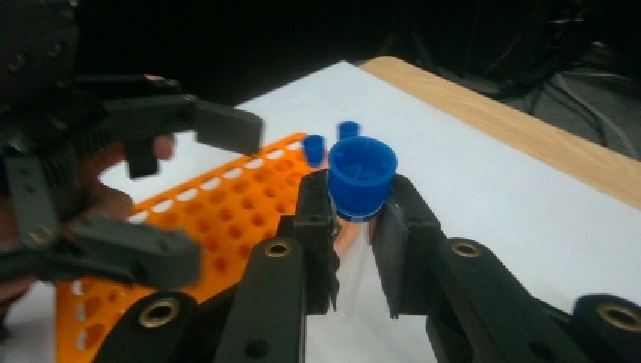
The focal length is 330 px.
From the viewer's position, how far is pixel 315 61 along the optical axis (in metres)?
1.321

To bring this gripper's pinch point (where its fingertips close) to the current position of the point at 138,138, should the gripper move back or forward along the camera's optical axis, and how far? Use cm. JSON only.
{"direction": "forward", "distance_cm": 5.8}

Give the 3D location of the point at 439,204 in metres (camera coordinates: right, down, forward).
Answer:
(0.116, 0.023, 0.320)

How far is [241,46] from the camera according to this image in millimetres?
1049

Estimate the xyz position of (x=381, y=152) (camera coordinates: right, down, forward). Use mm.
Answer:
(14, -6, 72)

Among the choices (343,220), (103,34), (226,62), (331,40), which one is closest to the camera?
(343,220)

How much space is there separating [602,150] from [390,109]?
24.7 centimetres

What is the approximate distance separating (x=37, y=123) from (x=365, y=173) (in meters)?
0.146

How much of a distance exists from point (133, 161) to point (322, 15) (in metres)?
1.243

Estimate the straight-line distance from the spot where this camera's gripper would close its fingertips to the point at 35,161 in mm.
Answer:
121

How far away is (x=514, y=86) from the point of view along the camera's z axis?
1.466 metres

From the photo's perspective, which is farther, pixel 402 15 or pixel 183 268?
pixel 402 15

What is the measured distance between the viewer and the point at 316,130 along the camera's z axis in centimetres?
42.7

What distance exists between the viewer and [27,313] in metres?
0.283

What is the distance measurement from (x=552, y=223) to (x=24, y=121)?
369 millimetres

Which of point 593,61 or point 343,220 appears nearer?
point 343,220

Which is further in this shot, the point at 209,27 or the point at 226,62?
the point at 226,62

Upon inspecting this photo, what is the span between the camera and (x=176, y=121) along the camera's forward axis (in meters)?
0.180

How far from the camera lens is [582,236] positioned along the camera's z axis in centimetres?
27.8

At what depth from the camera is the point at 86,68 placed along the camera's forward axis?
0.767 metres

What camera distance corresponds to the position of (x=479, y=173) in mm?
343

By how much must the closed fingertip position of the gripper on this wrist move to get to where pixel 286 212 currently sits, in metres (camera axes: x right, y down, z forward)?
(-0.036, 0.019, 0.158)

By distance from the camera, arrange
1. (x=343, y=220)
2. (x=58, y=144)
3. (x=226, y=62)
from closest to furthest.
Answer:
(x=343, y=220)
(x=58, y=144)
(x=226, y=62)

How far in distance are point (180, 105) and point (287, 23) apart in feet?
3.612

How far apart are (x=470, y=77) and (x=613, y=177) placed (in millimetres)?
1246

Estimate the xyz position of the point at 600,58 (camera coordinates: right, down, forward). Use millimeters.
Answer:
(1382, -603, 1605)

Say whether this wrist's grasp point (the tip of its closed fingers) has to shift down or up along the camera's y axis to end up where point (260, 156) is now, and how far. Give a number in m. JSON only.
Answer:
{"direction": "up", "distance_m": 0.031}
